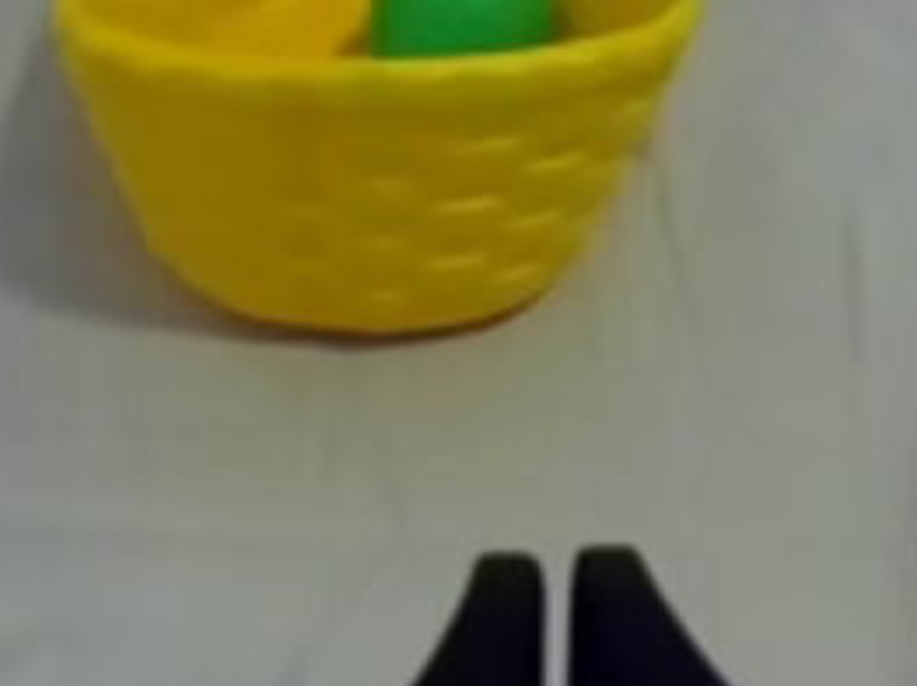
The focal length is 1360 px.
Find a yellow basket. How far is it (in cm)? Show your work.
Location: (379, 183)
Opposite edges: (57, 43), (687, 43)
Span in the image = 687 − 57 = 630 px
True span ≈ 18.3 cm
Distance from the camera = focal length × true span / span in the image = 1360 × 18.3 / 630 = 39.5 cm
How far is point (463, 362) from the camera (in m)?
0.451
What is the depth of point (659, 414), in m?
0.440
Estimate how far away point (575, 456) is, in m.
0.425
